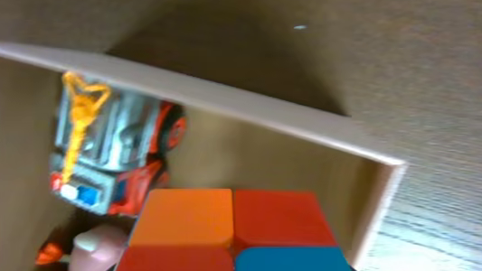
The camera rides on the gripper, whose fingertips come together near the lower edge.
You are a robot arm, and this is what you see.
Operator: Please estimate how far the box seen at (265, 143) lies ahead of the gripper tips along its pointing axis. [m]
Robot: 0.122 m from the fingertips.
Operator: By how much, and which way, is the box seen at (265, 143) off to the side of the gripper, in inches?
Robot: It's 0.9 in to the right.
